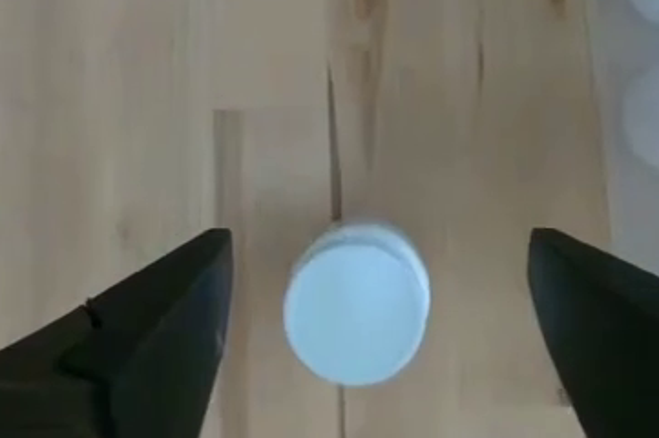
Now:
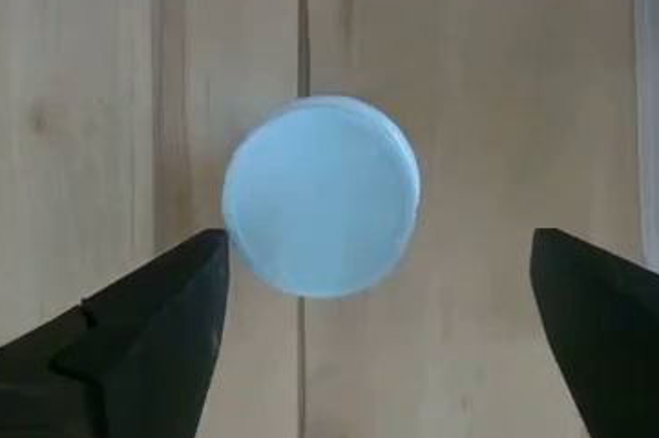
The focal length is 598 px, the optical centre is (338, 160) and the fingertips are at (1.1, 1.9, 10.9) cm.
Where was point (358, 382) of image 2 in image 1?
out of view
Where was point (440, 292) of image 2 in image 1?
[455, 371]
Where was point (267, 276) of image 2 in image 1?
[311, 365]
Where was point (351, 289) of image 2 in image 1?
[380, 378]
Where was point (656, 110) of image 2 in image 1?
[622, 208]
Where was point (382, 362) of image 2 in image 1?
[409, 436]
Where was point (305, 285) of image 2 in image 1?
[345, 379]
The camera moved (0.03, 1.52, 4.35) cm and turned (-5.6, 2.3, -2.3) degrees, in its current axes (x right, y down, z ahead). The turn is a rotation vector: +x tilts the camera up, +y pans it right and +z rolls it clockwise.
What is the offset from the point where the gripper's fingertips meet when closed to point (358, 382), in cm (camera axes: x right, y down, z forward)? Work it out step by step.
In image 1: out of view, so can't triangulate
Depth ≈ 17.9 cm
Right of the camera = (x - centre x) · depth / focal length = (358 - 338) · 17.9 / 598 = 0.6 cm
Down from the camera = (y - centre y) · depth / focal length = (382 - 160) · 17.9 / 598 = 6.6 cm
From the fingertips = (right, down, depth) - fingertips = (0.6, 6.6, 17.9) - (1.1, 1.9, 10.9) = (-0.5, 4.7, 7.0) cm
Between the fingers? no
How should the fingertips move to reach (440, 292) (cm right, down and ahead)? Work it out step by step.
In image 1: (455, 371)
Lens distortion: small
With the camera's turn undone = (455, 371) rotated by (5.6, -2.3, 2.3) degrees = (420, 310)
Parallax in x = 420 - 440 = -20 px
Pixels from centre = 420 - 338 = 82 px
Depth = (focal length · move right - pixels from centre · move ahead) / parallax = (598 · 0.03 - 82 · 4.35) / (-20) = (17.94 - 356.7) / (-20) = -338.76 / (-20) = 16.9 cm
Right of the camera = (x - centre x) · depth / focal length = (440 - 338) · 16.9 / 598 = 2.9 cm
Down from the camera = (y - centre y) · depth / focal length = (292 - 160) · 16.9 / 598 = 3.7 cm
From the fingertips = (right, down, depth) - fingertips = (2.9, 3.7, 16.9) - (1.1, 1.9, 10.9) = (1.8, 1.8, 6.0) cm
Between the fingers? no
